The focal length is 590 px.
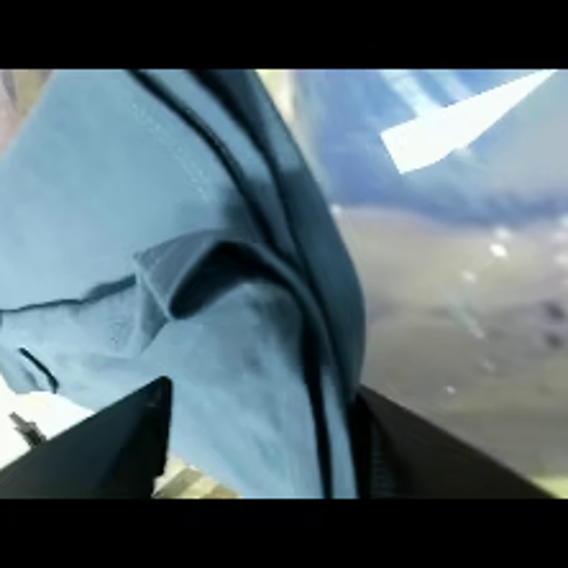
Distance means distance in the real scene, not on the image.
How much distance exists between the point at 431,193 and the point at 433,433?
0.168 ft

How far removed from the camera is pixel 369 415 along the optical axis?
14.4 cm

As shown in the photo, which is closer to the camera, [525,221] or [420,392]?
[525,221]

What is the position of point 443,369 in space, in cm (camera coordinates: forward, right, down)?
(15.2, 4.1, 2.2)

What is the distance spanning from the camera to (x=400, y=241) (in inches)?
5.49

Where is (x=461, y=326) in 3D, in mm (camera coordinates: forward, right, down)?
(140, 41, 10)

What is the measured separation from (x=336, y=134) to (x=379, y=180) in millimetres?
14

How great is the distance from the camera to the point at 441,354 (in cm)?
14.9

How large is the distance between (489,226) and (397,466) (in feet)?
0.174

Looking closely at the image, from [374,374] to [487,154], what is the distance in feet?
0.259

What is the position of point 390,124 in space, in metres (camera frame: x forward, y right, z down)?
(0.123, 0.021, -0.033)

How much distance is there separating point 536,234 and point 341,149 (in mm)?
46

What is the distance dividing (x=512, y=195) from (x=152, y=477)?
0.104m

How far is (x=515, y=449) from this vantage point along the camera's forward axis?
0.488 ft

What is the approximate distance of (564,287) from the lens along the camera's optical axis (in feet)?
0.381

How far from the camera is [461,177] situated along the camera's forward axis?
0.390ft

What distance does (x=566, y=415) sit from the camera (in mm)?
131

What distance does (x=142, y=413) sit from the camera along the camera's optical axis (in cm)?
13.4

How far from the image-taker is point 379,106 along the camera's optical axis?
0.123 metres

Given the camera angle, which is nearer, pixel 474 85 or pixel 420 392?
pixel 474 85

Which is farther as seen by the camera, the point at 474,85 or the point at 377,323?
the point at 377,323
